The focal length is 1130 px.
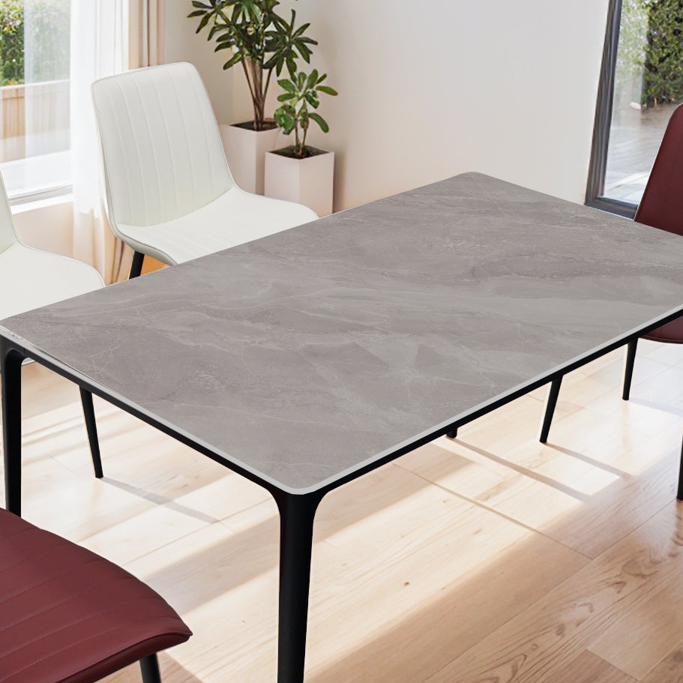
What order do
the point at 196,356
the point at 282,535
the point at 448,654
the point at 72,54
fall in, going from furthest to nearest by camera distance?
the point at 72,54, the point at 448,654, the point at 196,356, the point at 282,535

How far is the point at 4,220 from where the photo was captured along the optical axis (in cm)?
307

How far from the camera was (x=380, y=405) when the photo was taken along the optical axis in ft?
5.66

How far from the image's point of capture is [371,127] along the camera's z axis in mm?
4763

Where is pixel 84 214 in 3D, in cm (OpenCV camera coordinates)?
(-93, -46, 405)

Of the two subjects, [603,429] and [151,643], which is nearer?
[151,643]

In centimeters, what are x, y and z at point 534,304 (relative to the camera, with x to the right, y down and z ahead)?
(36, -7, 213)

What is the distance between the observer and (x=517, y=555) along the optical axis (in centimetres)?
266

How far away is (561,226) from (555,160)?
189 cm

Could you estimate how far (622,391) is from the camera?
3483mm

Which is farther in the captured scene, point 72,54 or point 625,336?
point 72,54

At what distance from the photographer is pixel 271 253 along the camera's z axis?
237 cm

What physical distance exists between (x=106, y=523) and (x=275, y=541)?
414 millimetres

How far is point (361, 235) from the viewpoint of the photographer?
2501mm

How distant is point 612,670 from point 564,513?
59 centimetres

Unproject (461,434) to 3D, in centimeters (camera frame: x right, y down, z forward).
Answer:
(34, 26, 322)

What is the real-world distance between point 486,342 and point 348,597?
0.79m

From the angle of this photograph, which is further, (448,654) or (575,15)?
(575,15)

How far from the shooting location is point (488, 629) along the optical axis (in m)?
2.41

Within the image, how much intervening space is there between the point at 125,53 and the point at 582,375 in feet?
6.55

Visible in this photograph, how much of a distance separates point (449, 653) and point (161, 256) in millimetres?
1309

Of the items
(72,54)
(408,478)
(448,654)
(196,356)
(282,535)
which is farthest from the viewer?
(72,54)

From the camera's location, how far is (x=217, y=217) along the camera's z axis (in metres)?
3.37
